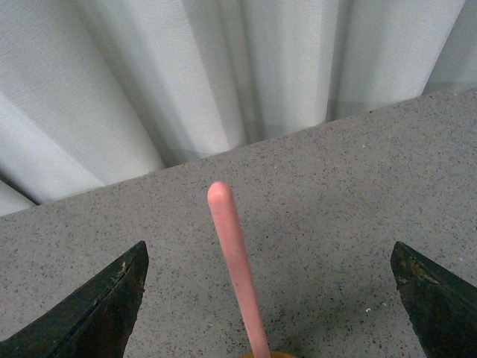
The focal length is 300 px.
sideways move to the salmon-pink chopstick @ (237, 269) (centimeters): 0.8 to the left
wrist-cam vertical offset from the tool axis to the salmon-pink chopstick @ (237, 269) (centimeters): 0.6 down
